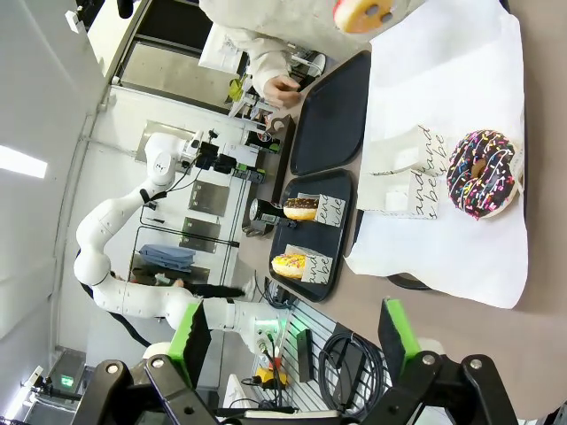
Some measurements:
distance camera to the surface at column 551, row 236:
23 centimetres.
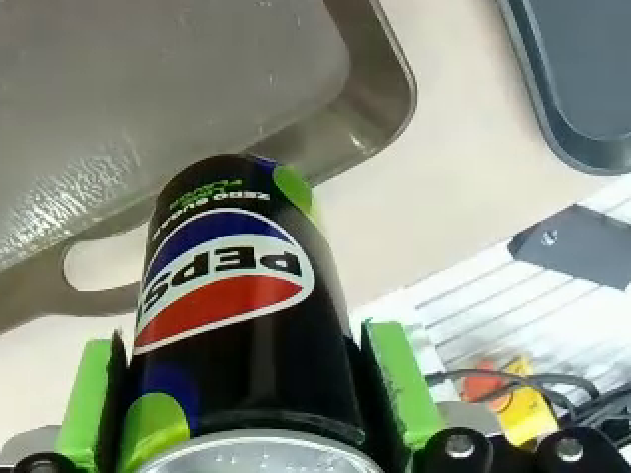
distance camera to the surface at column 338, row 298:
16 centimetres.
